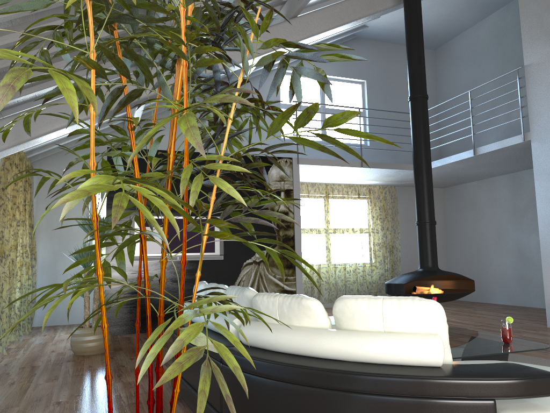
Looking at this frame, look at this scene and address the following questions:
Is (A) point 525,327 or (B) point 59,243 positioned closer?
(A) point 525,327

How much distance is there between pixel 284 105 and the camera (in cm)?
978

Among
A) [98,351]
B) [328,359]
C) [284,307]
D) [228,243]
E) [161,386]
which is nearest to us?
[161,386]

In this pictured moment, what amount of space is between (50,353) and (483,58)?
9399 millimetres

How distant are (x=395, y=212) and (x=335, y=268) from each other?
3735 mm

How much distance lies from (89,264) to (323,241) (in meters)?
10.2

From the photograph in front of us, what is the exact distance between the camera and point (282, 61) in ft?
4.87

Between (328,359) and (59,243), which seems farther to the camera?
(59,243)

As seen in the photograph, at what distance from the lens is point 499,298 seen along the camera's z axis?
9.31 m

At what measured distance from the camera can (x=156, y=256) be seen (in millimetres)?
6741

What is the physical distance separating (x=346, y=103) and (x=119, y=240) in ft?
19.4

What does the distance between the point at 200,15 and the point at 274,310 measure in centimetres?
143

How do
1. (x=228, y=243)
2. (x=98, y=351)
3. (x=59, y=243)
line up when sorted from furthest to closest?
(x=59, y=243) > (x=228, y=243) > (x=98, y=351)

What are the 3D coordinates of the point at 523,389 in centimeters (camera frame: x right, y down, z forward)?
(90, 66, 172)

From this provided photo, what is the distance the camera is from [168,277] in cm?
681

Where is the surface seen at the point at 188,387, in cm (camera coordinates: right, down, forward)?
(-55, 115, 304)

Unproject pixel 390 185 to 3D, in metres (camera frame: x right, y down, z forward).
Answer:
(2.47, -0.45, 10.20)

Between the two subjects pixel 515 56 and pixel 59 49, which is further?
pixel 515 56

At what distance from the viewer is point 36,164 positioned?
7.90 metres

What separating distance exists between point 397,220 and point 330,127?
15981 mm

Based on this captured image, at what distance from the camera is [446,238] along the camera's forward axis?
10725 millimetres

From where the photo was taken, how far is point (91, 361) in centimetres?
476

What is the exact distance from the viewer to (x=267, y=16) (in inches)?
42.8
